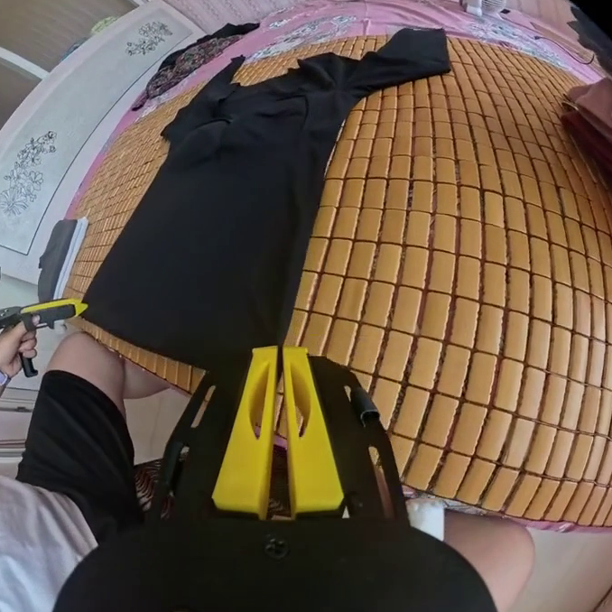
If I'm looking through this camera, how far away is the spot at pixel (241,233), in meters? 0.27 m.
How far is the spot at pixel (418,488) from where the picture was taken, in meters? 0.15 m.
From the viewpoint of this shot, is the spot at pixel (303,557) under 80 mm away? Yes.
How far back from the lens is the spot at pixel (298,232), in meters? 0.25 m.
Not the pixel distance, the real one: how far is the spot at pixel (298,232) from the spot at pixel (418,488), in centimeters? 25 cm.
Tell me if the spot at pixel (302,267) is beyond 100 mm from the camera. Yes.
